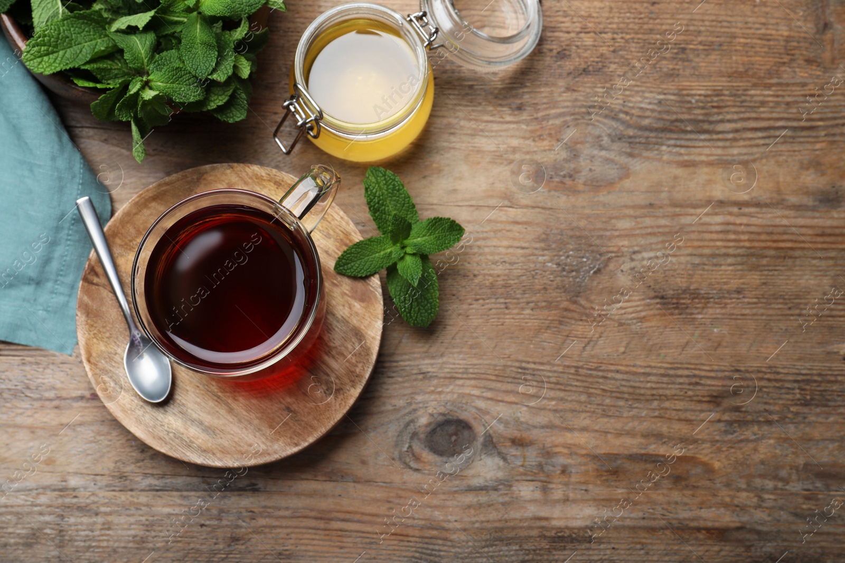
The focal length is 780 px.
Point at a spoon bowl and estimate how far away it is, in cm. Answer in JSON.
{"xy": [147, 368], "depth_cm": 44.3}
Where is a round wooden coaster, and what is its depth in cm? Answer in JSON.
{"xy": [215, 399], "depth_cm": 45.0}
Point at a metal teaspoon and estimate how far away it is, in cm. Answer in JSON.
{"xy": [139, 346], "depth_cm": 44.5}
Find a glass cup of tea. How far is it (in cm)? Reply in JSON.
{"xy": [235, 277], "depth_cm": 42.0}
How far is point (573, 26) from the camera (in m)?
0.506
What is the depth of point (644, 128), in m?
0.507
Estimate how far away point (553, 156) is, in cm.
50.1
